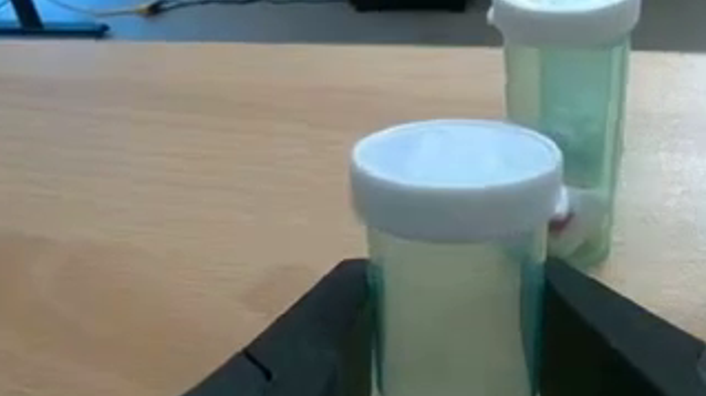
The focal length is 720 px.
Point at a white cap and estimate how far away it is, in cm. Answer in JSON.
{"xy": [454, 178], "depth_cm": 8.9}
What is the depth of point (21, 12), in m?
2.968
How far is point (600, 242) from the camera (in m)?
0.156
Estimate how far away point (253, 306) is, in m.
0.161
